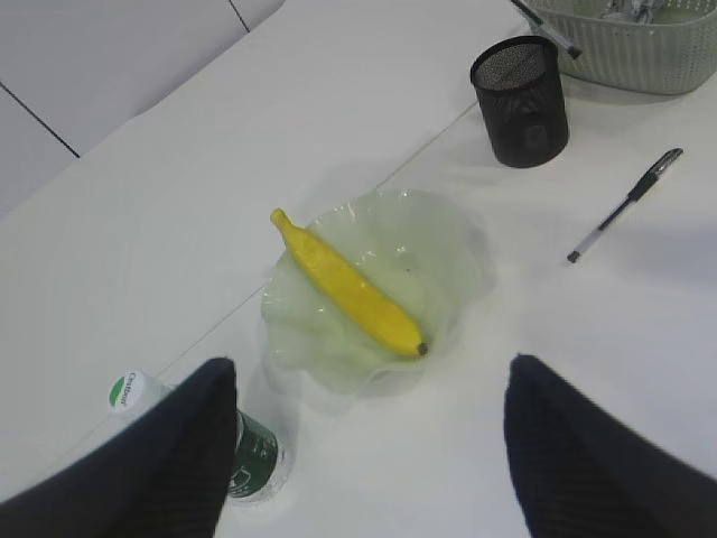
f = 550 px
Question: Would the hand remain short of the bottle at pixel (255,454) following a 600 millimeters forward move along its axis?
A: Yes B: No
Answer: B

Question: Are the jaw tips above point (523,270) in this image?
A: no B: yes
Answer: A

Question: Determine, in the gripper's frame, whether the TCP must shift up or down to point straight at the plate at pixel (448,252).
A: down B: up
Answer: A

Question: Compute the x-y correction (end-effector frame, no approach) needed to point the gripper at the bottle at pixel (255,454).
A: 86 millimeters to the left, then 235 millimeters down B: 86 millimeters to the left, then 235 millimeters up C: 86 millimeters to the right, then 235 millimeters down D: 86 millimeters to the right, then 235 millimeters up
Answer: A

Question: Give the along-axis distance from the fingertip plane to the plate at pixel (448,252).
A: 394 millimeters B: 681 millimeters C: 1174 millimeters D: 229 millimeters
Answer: A

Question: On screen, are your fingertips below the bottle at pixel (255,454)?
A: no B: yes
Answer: A

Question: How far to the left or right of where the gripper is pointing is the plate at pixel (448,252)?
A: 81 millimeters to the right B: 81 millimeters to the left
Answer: A

